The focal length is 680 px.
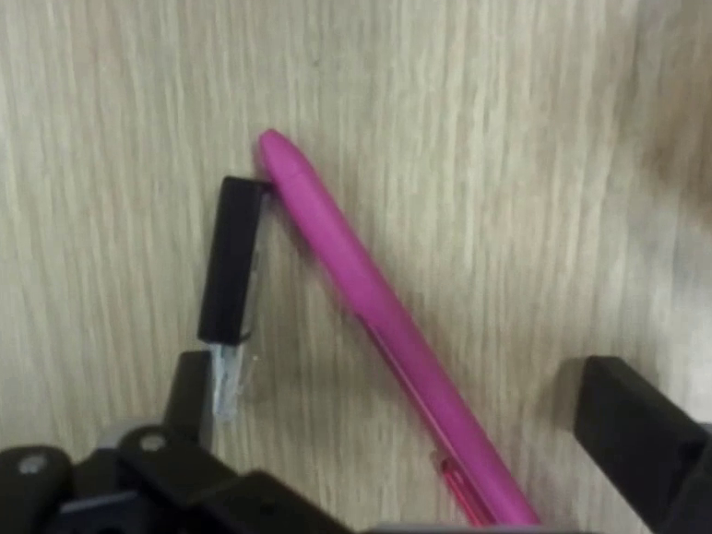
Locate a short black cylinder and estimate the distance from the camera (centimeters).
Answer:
(231, 260), 14.9 centimeters

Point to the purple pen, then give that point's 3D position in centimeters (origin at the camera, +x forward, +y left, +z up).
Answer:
(382,315), at (15.4, -0.6, -1.1)

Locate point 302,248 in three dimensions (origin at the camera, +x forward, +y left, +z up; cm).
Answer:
(16.2, 1.3, 0.4)

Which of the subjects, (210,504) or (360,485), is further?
(360,485)

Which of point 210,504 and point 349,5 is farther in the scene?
point 349,5

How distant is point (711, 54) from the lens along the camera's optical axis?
154 millimetres

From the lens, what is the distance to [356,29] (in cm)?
15.7

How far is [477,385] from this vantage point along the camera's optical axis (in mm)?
164

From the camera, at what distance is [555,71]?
156 millimetres

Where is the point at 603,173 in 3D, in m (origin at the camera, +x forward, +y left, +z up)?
(0.157, -0.054, 0.020)

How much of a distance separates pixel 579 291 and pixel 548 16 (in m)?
0.061

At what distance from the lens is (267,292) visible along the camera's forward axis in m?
0.164

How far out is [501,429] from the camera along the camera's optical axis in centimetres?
16.6

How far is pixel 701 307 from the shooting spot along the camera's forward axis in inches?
6.28

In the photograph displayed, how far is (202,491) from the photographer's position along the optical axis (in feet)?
0.309

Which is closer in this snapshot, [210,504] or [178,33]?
[210,504]

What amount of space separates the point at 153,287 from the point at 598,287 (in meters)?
0.105

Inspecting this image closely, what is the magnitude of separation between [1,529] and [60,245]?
9.5 cm
